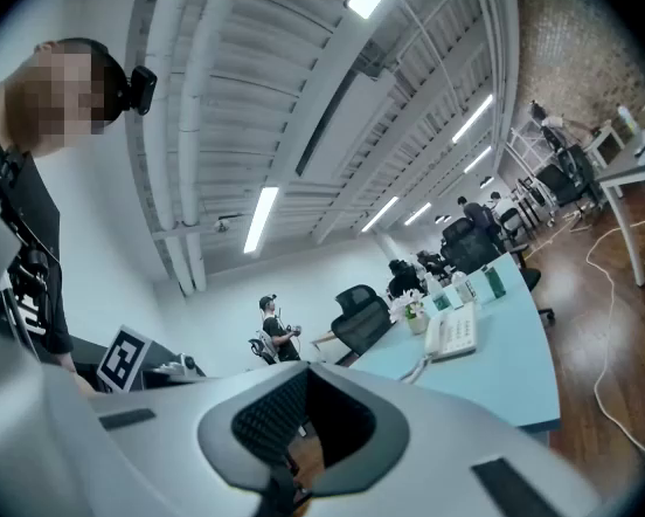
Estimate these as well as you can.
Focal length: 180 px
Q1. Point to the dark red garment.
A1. I don't see the dark red garment anywhere in the frame.

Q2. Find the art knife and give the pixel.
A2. This photo doesn't show any art knife.

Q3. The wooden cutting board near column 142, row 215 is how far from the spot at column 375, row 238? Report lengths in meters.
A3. No wooden cutting board in view, so I can't say.

